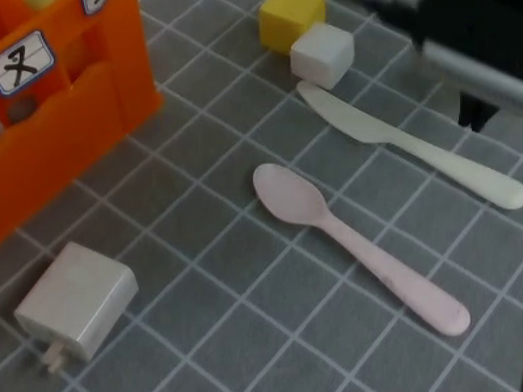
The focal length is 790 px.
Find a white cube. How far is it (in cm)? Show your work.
Location: (321, 54)
Edge pixels: (294, 43), (350, 66)
Apparent size = sqrt((350 - 294)^2 + (66 - 43)^2) = 61 px
True size ≈ 4.3 cm
Depth = focal length * true size / apparent size = 790 * 4.3 / 61 = 55.7 cm
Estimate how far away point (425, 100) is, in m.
0.57
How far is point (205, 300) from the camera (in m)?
0.47
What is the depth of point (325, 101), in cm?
56.9
